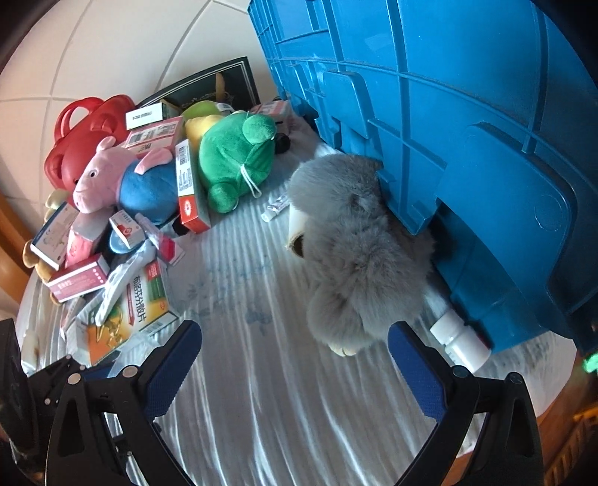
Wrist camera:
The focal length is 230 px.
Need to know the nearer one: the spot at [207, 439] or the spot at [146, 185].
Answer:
The spot at [207, 439].
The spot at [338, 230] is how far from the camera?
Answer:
Around 13.1 centimetres.
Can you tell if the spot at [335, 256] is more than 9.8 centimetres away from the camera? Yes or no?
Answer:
Yes.
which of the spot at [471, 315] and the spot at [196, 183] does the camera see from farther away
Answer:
The spot at [196, 183].
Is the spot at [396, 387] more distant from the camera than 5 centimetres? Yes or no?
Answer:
Yes.
